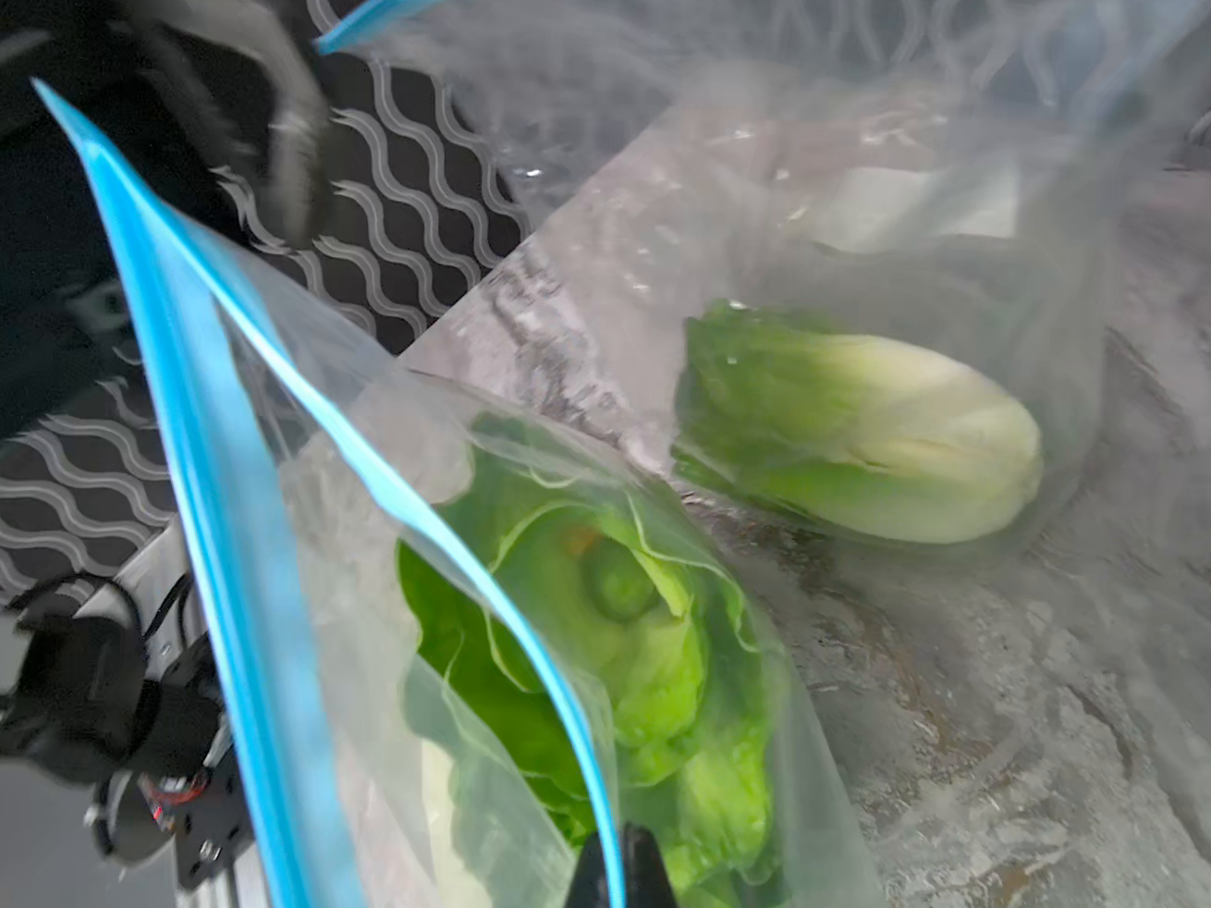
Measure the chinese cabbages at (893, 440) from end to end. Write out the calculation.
True size ≈ 17.9 cm
Edges: (679, 388), (1041, 476)
Size in pixels = √((1041 − 679)² + (476 − 388)²) = 373 px
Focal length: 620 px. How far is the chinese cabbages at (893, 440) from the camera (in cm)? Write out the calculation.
Depth = focal length × true size / size in pixels = 620 × 17.9 / 373 = 29.8 cm
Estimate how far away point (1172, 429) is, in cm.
31.7
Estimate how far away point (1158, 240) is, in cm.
36.7
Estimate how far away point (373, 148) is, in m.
0.598
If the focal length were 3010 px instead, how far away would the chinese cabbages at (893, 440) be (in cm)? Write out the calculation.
Depth = focal length × true size / size in pixels = 3010 × 17.9 / 373 = 144.4 cm
